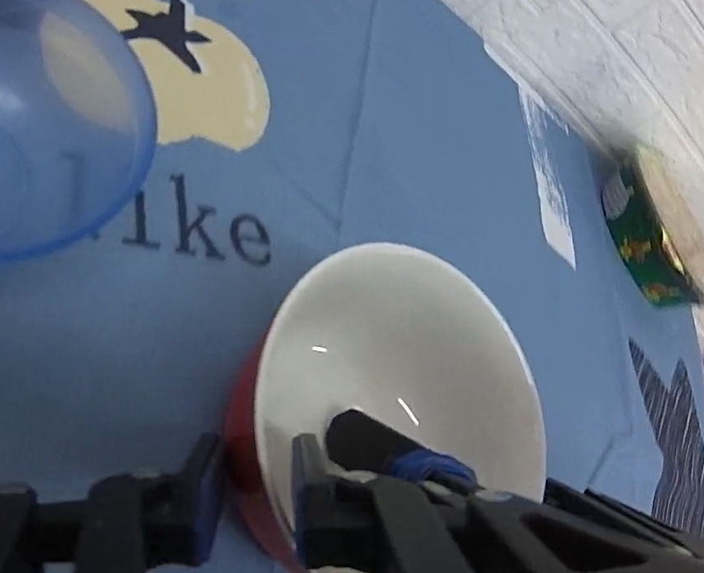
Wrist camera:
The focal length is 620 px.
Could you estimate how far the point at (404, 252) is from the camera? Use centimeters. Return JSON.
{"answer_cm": 18.6}
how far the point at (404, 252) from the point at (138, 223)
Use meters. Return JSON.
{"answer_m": 0.090}
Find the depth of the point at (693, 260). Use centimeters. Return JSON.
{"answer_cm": 49.8}
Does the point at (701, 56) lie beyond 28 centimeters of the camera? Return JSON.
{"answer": true}
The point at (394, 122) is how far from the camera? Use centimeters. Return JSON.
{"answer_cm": 33.9}
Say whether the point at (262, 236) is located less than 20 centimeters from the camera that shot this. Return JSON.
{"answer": false}
